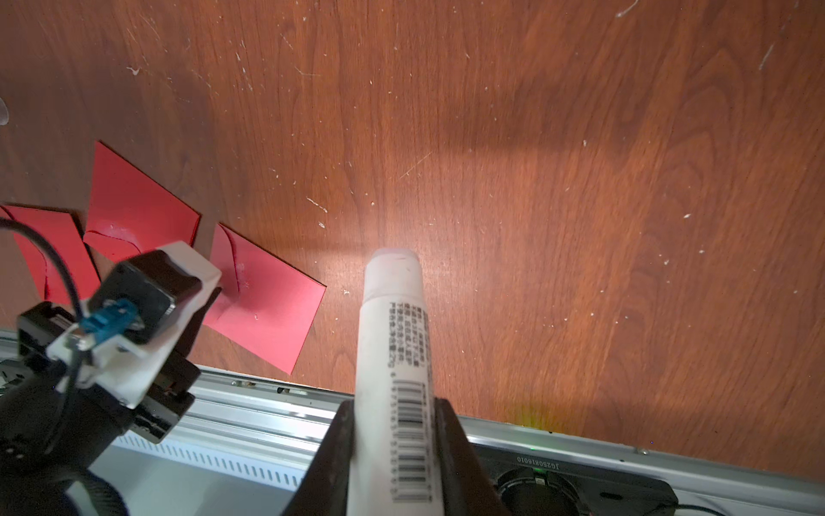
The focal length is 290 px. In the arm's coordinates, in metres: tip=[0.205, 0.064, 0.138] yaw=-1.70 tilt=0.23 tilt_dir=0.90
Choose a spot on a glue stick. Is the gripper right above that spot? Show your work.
Glue stick: at (392, 340)
Spot straight below the gripper: (434, 265)
Error right in the image ≈ -0.002 m
Error up in the image ≈ 0.028 m (measured in the arm's xy plane; from this camera angle, the point appears below the landing spot)
Image right, in the arm's axes = (cos(yaw), sin(yaw)) = (cos(-1.70), sin(-1.70)) = (-0.129, -0.992)
Image up, in the arm's axes = (-sin(yaw), cos(yaw)) = (0.992, -0.129)
Move = error right × image right + error up × image up = -0.002 × (-0.129, -0.992) + 0.028 × (0.992, -0.129) = (0.028, -0.002) m
New position = tip + move = (0.205, 0.064) + (0.028, -0.002) = (0.233, 0.062) m
Distance to move = √(0.028² + (-0.002)²) = 0.028 m
Lined up (within 0.02 m)? 0.028 ≥ 0.02, so no
